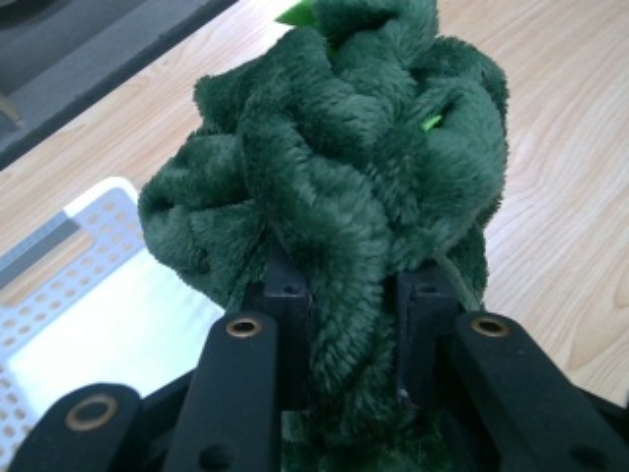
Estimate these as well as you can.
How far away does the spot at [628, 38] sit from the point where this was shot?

38.4cm

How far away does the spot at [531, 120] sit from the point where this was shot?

35.9cm

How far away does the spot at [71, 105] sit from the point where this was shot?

123.0cm

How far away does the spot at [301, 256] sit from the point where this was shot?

8.5cm

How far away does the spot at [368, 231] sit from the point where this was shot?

7.9cm

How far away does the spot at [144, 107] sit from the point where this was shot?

41.9cm

